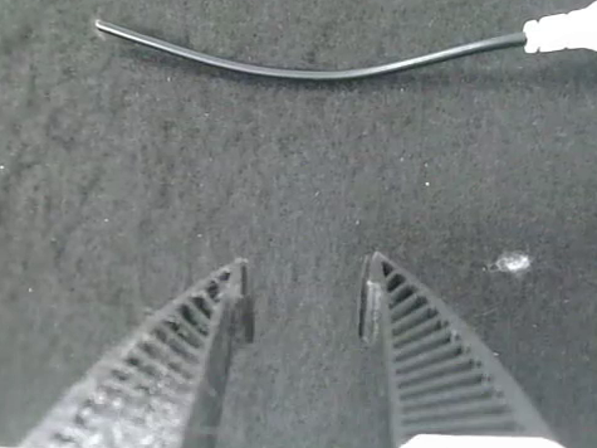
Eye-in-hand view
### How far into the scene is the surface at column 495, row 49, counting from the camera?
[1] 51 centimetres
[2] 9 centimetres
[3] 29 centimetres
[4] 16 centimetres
[4]

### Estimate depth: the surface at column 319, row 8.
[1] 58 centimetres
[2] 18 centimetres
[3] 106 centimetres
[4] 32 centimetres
[2]

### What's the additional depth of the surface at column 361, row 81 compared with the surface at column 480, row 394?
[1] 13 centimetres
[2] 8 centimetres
[2]

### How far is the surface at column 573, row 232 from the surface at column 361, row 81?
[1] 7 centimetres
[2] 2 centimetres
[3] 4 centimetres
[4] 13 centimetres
[1]

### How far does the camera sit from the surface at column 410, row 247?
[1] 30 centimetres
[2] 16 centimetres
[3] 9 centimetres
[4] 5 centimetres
[2]

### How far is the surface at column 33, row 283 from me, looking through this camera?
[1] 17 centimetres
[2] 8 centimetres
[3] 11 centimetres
[1]

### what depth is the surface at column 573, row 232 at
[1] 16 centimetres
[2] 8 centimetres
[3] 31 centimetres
[1]

